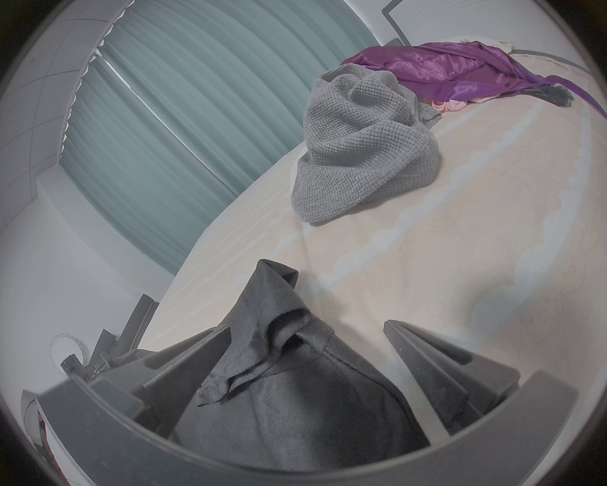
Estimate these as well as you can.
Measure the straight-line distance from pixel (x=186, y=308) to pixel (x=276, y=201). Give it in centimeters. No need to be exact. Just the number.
30
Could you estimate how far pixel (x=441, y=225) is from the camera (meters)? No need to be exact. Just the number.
0.09
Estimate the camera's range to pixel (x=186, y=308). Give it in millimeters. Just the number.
305
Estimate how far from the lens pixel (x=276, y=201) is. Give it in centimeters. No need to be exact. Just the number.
35
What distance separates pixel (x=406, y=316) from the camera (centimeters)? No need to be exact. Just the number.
7
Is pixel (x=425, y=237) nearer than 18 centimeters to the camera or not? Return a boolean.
true
